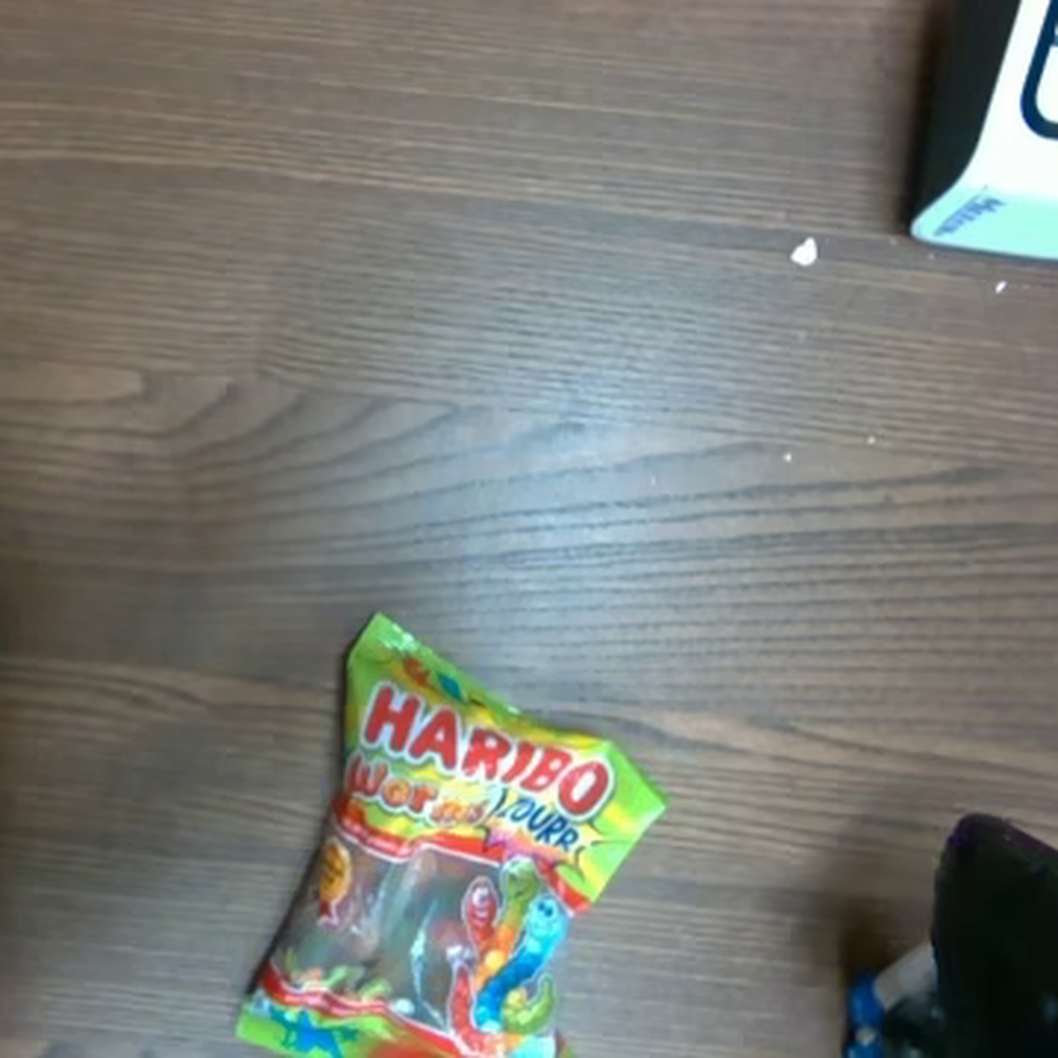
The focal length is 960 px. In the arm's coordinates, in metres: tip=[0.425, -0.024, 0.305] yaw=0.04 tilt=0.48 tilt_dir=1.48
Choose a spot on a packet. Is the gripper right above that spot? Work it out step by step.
Packet: pixel (495, 809)
Where the gripper would land: (368, 626)
Error right in the picture ≈ 0.050 m
Error up in the picture ≈ -0.069 m
Picture right, in the arm's axes = (cos(yaw), sin(yaw)) = (cos(0.04), sin(0.04)) = (0.999, 0.040)
Picture up, in the arm's axes = (-sin(yaw), cos(yaw)) = (-0.040, 0.999)
Move = error right × picture right + error up × picture up = 0.050 × (0.999, 0.040) + (-0.069) × (-0.040, 0.999) = (0.053, -0.067) m
New position = tip + move = (0.425, -0.024) + (0.053, -0.067) = (0.478, -0.091) m
Length of the move = √(0.053² + (-0.067)²) = 0.085 m
Lined up (within 0.02 m)? 0.085 ≥ 0.02, so no
